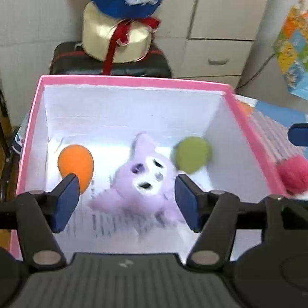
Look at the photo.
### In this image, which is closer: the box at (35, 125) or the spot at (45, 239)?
The spot at (45, 239)

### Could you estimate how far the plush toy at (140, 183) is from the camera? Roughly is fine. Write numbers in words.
Twenty-seven centimetres

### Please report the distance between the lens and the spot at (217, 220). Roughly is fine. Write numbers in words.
Nine centimetres

